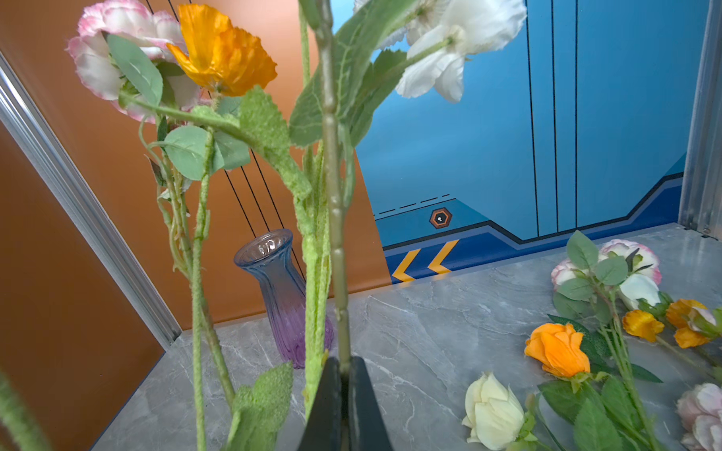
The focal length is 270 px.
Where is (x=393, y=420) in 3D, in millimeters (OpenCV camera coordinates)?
(42, 244, 370)

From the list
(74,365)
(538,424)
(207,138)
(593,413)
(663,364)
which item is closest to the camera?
(207,138)

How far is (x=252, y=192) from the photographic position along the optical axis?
0.565m

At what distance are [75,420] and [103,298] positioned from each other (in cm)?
22.1

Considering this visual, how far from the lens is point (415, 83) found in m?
0.129

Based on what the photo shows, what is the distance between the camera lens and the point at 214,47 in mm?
138

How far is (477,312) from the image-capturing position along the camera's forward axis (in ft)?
1.590

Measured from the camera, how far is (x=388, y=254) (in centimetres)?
61.7

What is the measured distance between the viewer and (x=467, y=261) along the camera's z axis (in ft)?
2.031

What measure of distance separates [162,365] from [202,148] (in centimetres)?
66.5

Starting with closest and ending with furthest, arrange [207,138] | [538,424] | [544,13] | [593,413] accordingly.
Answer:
1. [207,138]
2. [593,413]
3. [538,424]
4. [544,13]

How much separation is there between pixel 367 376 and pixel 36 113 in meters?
0.819

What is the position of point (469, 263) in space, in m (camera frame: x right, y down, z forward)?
(0.242, 0.079, 0.621)

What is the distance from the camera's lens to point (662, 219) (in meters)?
0.570

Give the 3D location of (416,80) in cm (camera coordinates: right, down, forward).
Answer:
(2.6, -6.5, 12.8)

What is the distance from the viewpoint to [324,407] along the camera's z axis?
7.1cm

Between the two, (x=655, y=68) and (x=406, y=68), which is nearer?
(x=406, y=68)

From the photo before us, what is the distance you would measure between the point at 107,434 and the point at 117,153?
50.8 cm

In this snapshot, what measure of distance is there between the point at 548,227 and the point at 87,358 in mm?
1000

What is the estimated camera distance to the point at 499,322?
1.498 feet

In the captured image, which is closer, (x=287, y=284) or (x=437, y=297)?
(x=287, y=284)

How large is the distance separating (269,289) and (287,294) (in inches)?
1.20

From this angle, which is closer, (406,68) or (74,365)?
(406,68)
